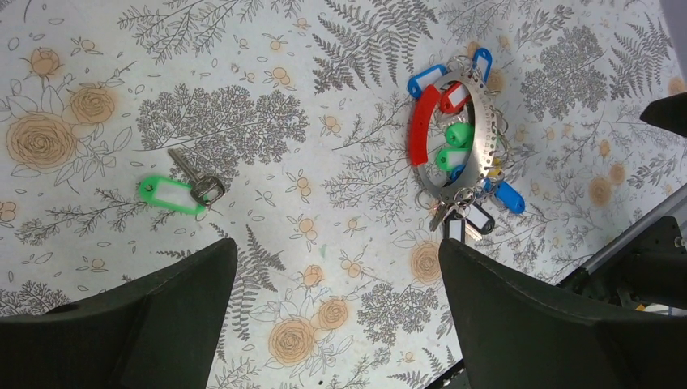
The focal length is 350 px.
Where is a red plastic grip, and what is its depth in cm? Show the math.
Location: (430, 96)
Edges: (415, 165), (430, 85)
Apparent size = √((430 − 415)² + (165 − 85)²) = 81 px
True size ≈ 8.0 cm
Depth = focal length × true size ÷ apparent size = 350 × 8.0 ÷ 81 = 34.6 cm
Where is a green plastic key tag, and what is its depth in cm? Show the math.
Location: (163, 192)
Edges: (169, 208), (176, 182)
Apparent size = √((176 − 169)² + (208 − 182)²) = 27 px
True size ≈ 2.1 cm
Depth = focal length × true size ÷ apparent size = 350 × 2.1 ÷ 27 = 27.2 cm
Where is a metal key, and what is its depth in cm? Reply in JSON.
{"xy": [206, 184], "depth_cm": 27.3}
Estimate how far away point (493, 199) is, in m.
0.373
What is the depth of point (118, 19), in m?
0.258
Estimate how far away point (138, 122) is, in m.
0.261
